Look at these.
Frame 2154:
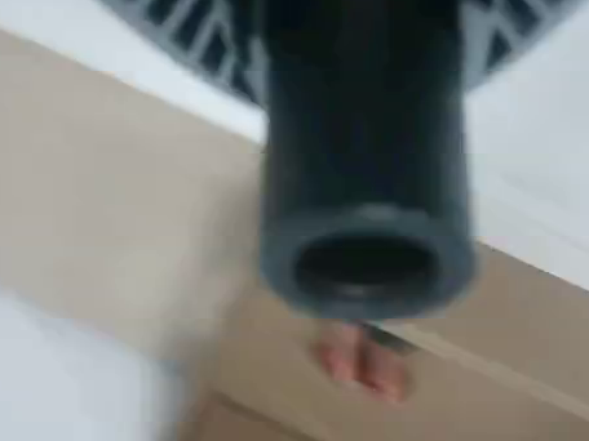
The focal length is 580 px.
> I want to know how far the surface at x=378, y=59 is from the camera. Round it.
0.11 metres
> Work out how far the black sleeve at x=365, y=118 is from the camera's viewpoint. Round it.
0.11 metres
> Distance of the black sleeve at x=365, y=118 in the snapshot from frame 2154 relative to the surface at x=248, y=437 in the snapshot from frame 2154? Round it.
0.24 metres
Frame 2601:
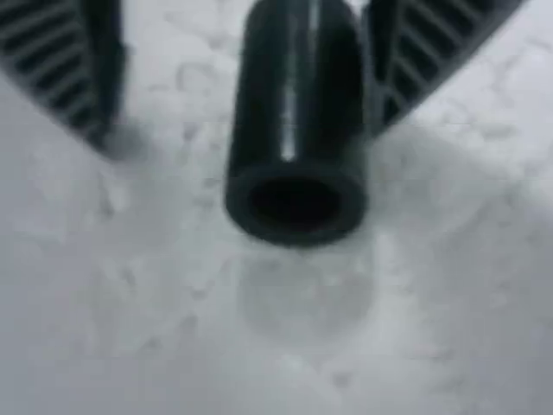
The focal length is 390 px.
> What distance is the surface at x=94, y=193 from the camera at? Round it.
0.11 metres
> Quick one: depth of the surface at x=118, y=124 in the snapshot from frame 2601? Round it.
0.11 metres
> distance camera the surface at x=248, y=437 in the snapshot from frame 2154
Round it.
0.30 metres
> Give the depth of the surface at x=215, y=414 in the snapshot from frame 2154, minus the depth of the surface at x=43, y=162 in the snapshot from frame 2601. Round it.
0.20 metres
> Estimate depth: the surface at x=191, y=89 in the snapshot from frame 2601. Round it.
0.10 metres
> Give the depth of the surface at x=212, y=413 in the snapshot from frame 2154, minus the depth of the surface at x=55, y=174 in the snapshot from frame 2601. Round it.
0.20 metres
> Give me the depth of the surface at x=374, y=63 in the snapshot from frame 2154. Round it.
0.11 metres
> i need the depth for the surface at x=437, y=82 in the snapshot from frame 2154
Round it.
0.11 metres
